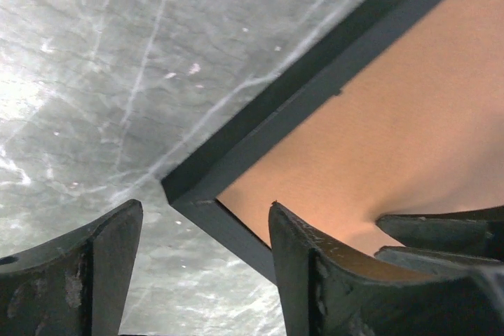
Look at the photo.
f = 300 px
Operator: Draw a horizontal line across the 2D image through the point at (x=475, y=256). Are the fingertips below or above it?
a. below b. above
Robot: b
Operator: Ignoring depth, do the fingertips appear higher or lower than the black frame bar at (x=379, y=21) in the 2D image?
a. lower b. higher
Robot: a
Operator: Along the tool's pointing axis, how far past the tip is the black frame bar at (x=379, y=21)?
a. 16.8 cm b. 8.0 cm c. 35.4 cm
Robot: b
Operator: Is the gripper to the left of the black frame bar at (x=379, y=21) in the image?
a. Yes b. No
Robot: a
